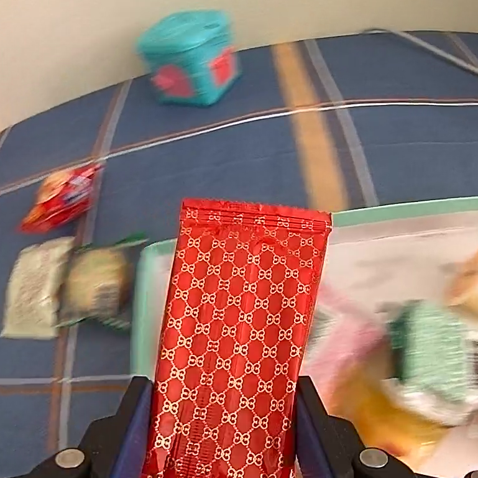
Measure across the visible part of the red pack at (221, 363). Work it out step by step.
Physical size ≈ 4.3 cm
Opposite edges: (156, 357), (299, 371)
Apparent size = √((299 − 156)² + (371 − 357)²) = 144 px
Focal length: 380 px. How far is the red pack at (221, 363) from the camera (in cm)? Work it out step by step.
Depth = focal length × physical size ÷ apparent size = 380 × 4.3 ÷ 144 = 11.3 cm
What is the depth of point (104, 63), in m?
0.419
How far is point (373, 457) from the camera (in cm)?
7.4
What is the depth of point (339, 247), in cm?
25.6
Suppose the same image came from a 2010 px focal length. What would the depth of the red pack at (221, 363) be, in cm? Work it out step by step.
Depth = focal length × physical size ÷ apparent size = 2010 × 4.3 ÷ 144 = 60.0 cm
